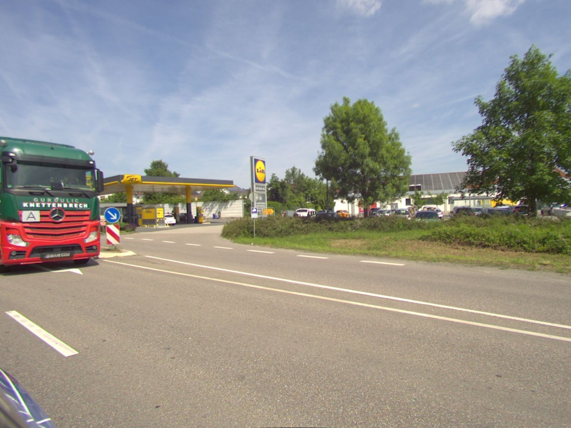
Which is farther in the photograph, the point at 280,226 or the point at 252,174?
the point at 252,174

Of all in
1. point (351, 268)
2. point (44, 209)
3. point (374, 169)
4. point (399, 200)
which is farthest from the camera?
point (399, 200)

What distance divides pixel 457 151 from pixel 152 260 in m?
18.2

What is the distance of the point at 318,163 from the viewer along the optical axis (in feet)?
71.8

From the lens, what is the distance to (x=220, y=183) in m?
50.8

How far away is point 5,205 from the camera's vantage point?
10.2m

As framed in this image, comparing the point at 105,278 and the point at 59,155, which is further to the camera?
the point at 59,155

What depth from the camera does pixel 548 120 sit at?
1684 cm

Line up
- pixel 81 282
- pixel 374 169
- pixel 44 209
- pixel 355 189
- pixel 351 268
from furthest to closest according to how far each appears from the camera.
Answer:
pixel 355 189, pixel 374 169, pixel 44 209, pixel 351 268, pixel 81 282

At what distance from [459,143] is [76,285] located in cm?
2050

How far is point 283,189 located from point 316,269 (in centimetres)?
6849

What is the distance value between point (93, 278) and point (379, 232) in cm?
1413

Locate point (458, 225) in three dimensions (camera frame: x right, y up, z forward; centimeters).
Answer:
(885, -60, 1795)

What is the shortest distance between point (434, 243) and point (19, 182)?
15.3 metres

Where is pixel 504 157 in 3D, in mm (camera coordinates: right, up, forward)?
(10786, 2680, 17123)

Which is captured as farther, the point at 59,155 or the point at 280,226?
the point at 280,226

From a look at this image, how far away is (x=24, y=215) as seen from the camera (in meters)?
10.5

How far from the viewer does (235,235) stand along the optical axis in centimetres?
2320

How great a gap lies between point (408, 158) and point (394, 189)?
2.00 m

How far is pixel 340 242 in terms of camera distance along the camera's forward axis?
1810 centimetres

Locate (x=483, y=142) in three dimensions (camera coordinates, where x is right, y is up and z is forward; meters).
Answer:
(10.76, 3.78, 18.96)

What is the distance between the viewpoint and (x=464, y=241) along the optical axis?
14500 mm

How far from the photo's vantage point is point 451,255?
13024mm
